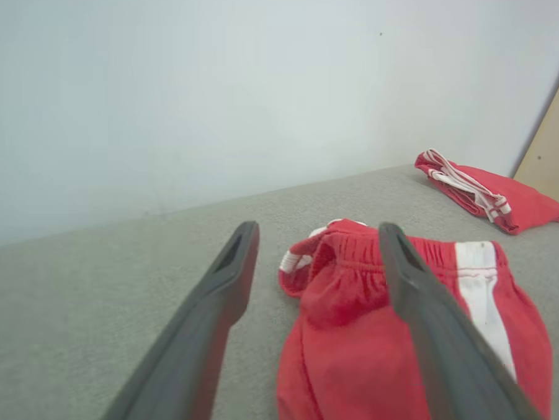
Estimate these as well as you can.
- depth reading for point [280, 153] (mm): 578
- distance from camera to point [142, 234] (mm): 289
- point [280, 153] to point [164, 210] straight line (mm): 231
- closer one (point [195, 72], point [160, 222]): point [160, 222]
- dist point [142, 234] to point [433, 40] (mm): 684
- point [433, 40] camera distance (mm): 619
